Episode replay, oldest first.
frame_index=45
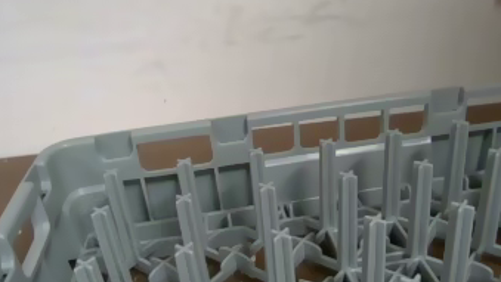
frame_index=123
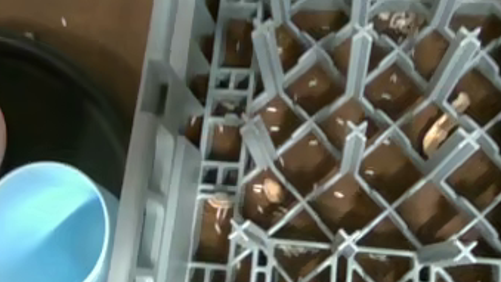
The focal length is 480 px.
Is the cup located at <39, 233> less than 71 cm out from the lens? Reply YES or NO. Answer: YES.
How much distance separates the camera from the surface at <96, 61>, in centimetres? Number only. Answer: 37.6
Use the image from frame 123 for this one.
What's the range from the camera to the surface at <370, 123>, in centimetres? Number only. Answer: 32.7
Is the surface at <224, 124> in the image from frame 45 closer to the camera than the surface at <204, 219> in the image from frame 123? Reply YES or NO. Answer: NO.
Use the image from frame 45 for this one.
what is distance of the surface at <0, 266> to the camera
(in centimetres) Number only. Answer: 27.7
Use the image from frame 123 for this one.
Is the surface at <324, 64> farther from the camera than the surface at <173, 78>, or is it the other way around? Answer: surface at <324, 64>
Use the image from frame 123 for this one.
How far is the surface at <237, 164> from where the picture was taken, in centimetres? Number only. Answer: 31.9
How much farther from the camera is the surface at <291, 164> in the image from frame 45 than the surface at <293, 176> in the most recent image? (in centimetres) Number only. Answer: 9.0
